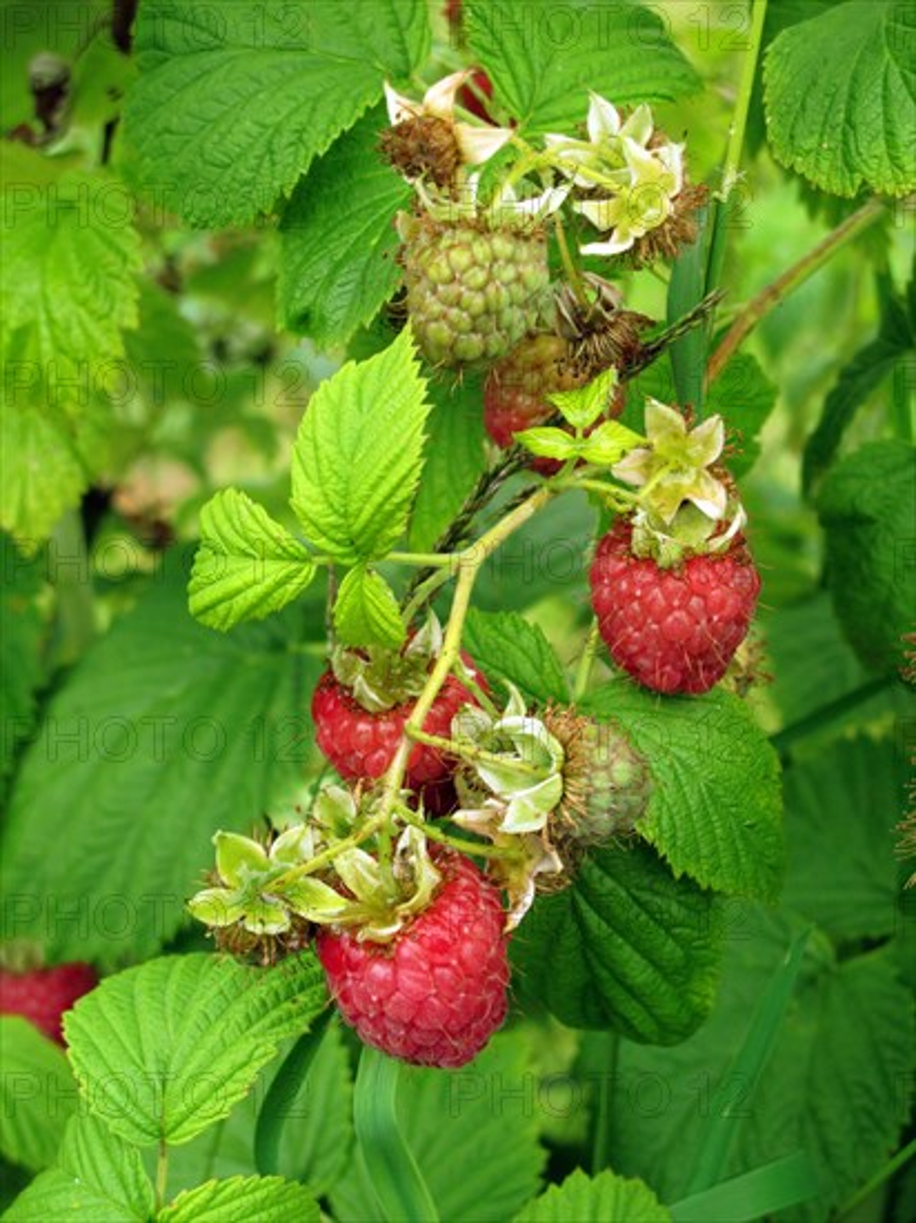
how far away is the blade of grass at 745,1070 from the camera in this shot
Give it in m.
0.312 m

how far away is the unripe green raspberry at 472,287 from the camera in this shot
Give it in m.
0.270 m

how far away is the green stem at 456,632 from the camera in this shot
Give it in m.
0.273 m

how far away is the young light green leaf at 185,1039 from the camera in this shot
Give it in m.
0.303 m

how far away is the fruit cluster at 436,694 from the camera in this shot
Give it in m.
0.278 m

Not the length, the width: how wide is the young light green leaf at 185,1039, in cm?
2.1 cm

